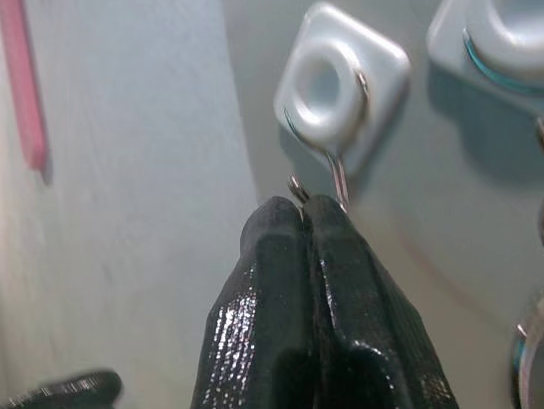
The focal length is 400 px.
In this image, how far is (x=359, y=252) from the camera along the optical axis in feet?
0.228

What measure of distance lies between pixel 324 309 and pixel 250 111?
4.31 inches

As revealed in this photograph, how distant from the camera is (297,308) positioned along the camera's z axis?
0.198ft

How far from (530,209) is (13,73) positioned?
0.572m

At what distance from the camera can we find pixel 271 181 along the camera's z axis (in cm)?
15.2

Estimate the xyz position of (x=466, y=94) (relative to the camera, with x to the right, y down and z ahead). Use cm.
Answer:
(4.6, -2.6, 9.4)

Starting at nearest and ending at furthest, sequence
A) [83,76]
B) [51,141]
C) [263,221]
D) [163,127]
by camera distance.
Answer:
[263,221] → [163,127] → [83,76] → [51,141]

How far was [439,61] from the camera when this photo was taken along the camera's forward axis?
0.094m

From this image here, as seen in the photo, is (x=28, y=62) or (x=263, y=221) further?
(x=28, y=62)

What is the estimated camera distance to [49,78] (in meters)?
0.416

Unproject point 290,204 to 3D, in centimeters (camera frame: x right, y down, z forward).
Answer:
(0.4, 0.0, 9.3)

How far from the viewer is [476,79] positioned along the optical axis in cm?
8.8

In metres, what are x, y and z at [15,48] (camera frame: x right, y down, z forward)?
(-0.306, -0.186, 0.477)

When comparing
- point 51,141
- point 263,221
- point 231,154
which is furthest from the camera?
point 51,141

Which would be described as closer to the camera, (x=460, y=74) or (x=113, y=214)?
(x=460, y=74)

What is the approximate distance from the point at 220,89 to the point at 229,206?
51 mm

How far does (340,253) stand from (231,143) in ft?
0.368

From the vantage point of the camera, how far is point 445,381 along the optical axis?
5.7cm

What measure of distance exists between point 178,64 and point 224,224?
84mm

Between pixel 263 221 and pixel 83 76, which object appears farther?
pixel 83 76

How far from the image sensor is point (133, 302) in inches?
11.42

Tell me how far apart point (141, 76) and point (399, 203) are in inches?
7.08

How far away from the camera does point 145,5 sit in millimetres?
217
